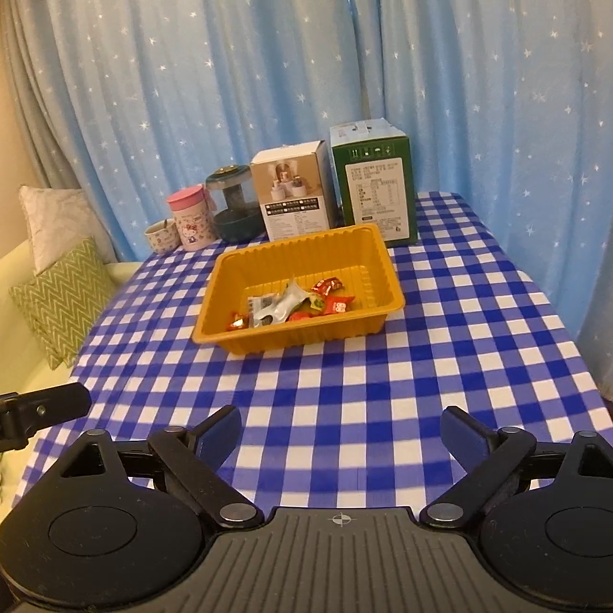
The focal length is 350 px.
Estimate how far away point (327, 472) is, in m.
0.333
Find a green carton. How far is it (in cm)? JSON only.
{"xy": [371, 164], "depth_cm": 53.0}
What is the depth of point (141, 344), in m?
0.537
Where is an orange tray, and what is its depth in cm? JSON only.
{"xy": [353, 253], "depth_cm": 57.6}
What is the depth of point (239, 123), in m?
0.860
